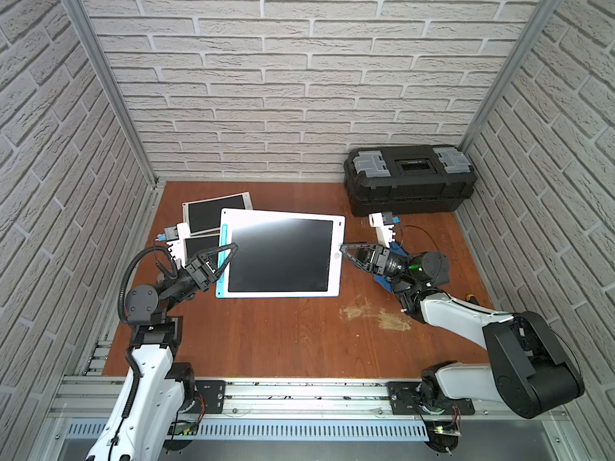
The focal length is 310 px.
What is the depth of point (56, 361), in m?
0.754
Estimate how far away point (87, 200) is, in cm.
86.1
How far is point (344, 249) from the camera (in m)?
0.676
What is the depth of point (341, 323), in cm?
88.5
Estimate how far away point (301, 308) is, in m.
0.907
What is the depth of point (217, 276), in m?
0.622
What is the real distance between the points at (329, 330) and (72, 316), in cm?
69.0
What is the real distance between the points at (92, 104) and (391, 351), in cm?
109.2
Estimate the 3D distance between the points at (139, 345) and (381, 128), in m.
0.972
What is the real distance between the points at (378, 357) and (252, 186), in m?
0.739
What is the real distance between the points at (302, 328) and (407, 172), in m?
0.602
